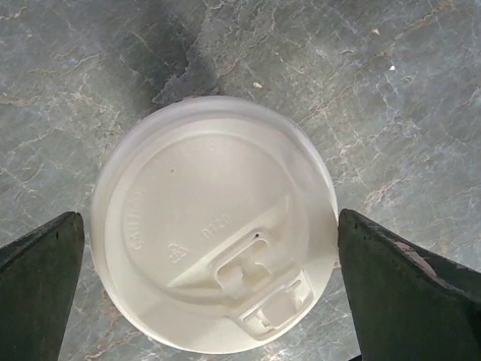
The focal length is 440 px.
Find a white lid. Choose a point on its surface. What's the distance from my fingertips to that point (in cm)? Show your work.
Where the fingertips would meet: pixel (208, 221), depth: about 14.9 cm
White lid: pixel (215, 204), depth: about 14.3 cm
Forward = object depth - fingertip depth = 14.3 - 14.9 = -0.6 cm
Right of the fingertips: about 0.2 cm
Down from the fingertips: about -0.6 cm
Total distance = sqrt(forward^2 + right^2 + down^2) = sqrt((-0.6)^2 + 0.2^2 + (-0.6)^2) = 0.9 cm
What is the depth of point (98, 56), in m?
0.24
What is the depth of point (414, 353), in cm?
9.3
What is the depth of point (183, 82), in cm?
25.0
